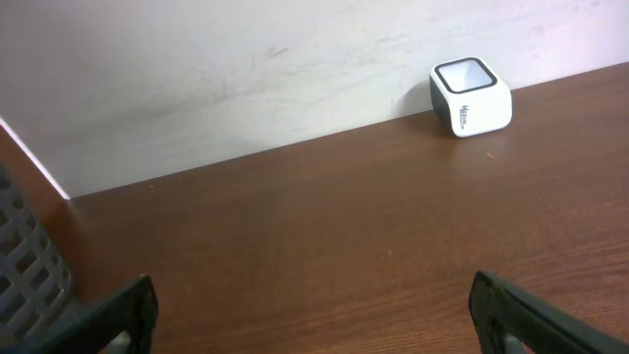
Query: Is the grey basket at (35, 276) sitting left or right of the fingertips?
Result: It's left for the grey basket at (35, 276).
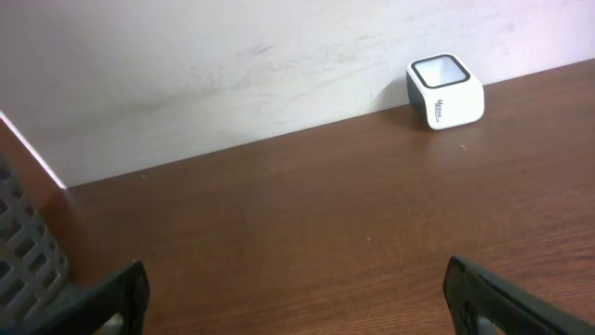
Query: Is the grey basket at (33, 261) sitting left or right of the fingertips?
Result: It's left for the grey basket at (33, 261).
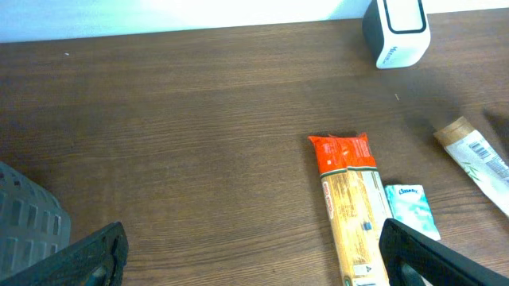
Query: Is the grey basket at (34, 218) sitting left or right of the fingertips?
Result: It's left for the grey basket at (34, 218).
